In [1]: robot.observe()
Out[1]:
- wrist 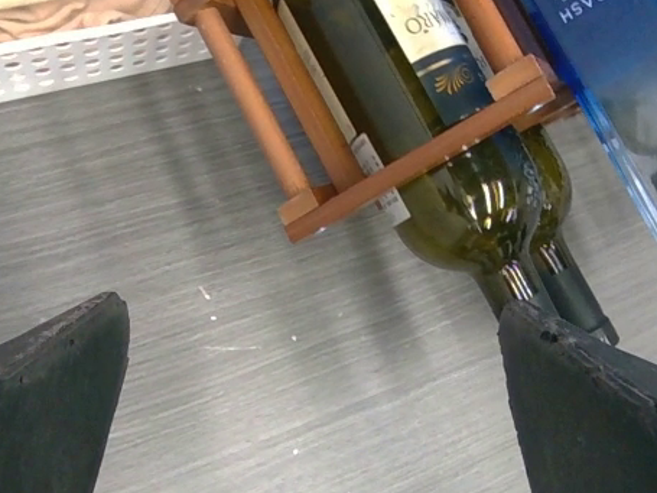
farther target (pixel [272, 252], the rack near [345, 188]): pixel [272, 252]
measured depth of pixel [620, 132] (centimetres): 26.4
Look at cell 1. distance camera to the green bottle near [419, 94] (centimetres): 27.9
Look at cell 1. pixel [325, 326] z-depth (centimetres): 43.3
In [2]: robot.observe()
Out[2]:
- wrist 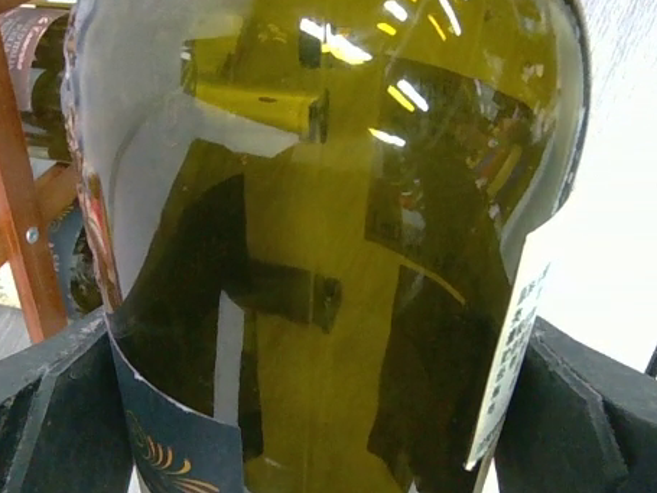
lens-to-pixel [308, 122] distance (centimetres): 6.4
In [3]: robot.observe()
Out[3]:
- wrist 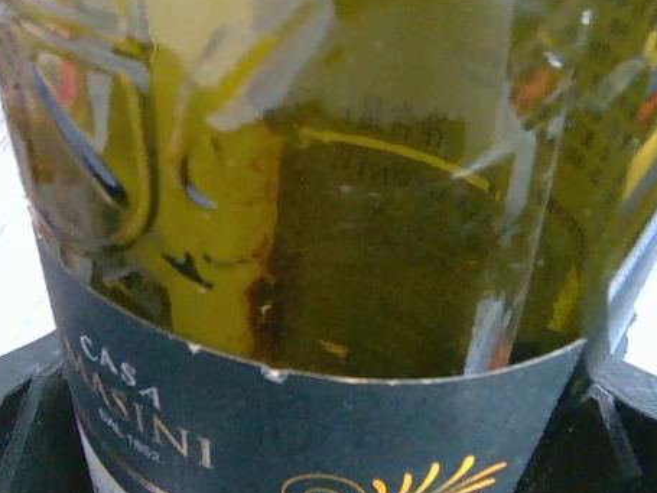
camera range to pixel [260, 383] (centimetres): 6.1
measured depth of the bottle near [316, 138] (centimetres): 5.1
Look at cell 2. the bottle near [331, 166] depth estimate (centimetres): 6.5
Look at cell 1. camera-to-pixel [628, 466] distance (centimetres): 8.6
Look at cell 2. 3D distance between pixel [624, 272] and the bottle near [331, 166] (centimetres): 37.4
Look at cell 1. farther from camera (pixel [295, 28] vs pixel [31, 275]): pixel [31, 275]
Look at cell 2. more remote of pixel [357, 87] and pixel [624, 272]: pixel [624, 272]
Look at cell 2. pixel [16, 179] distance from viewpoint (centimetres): 27.6
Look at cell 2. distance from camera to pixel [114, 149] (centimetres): 7.2
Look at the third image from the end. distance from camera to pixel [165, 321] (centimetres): 40.5
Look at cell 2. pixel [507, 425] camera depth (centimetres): 11.6
